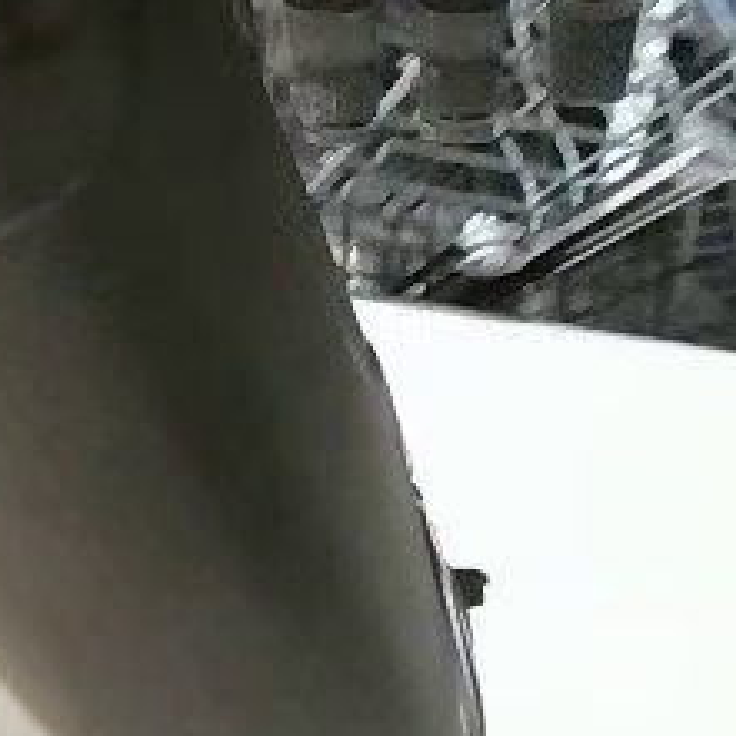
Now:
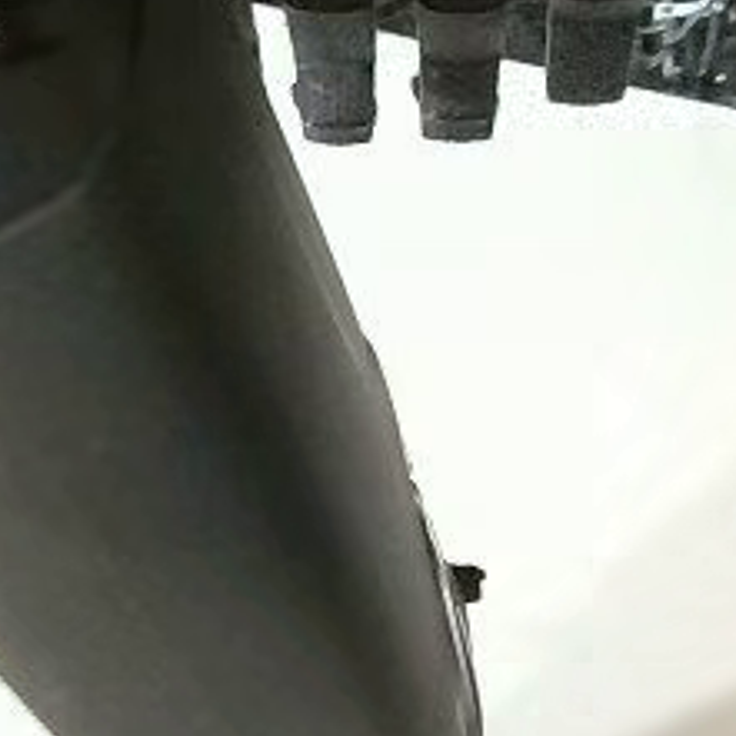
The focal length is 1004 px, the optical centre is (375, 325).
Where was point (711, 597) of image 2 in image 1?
out of view
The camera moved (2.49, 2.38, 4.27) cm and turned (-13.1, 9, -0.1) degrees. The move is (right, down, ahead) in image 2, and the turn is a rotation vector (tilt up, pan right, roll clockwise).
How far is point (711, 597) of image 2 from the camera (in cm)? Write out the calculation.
Same point in image 1: out of view, so can't triangulate
Depth ≈ 48.4 cm
